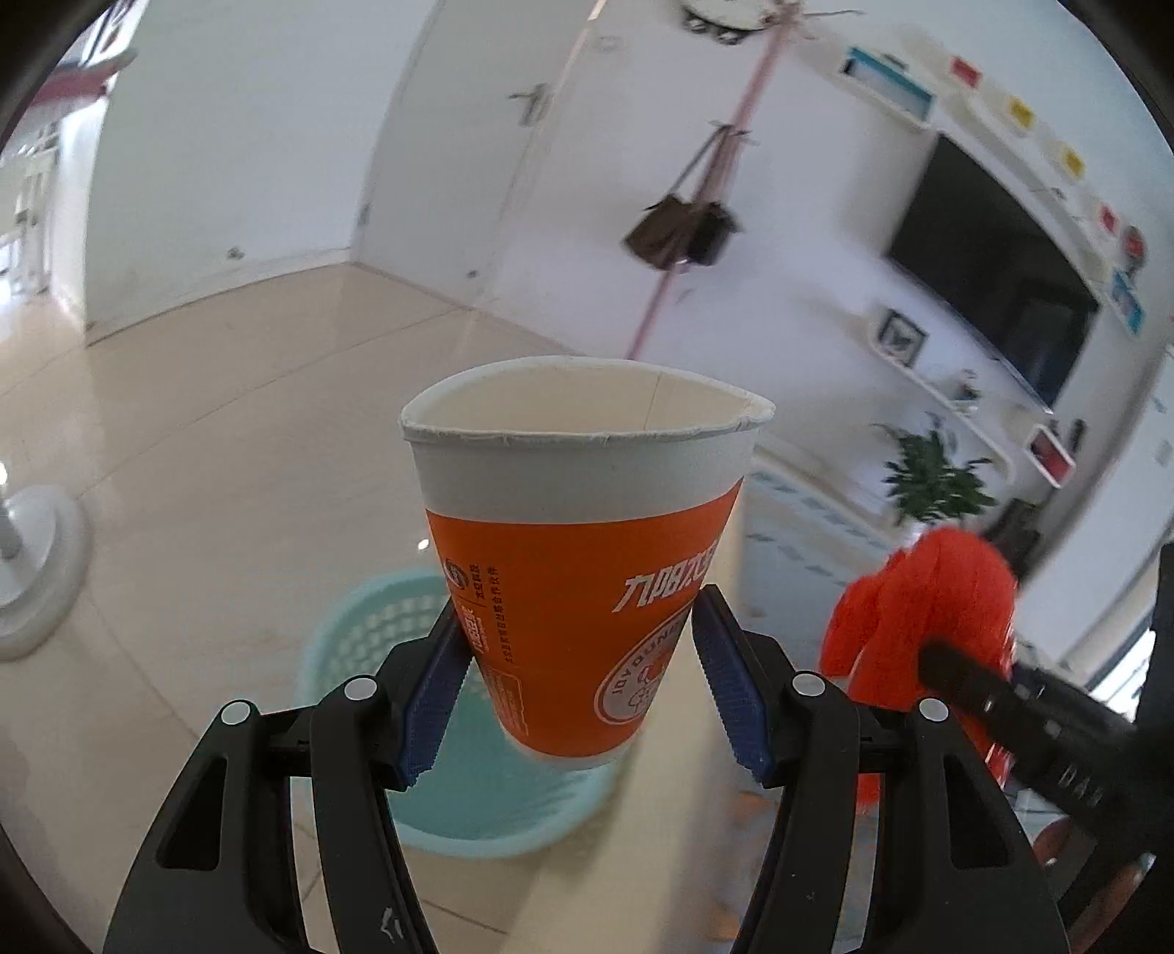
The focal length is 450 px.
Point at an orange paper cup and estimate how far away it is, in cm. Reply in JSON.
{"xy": [580, 485], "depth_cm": 6.9}
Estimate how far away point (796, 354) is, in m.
1.486
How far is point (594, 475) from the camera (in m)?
0.068
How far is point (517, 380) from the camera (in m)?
0.109
